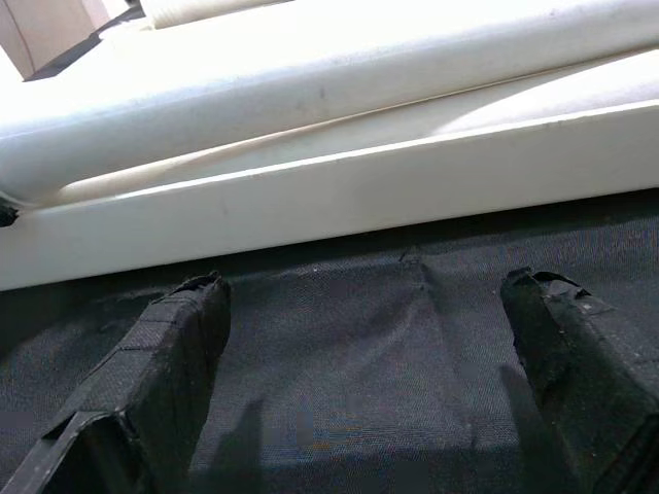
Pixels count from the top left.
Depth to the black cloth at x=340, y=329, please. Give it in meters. 0.142
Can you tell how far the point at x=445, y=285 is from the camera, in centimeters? 14.5
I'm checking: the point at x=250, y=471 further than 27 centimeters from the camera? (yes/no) no
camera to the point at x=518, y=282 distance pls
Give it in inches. 3.8
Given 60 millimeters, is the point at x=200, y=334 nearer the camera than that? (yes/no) no
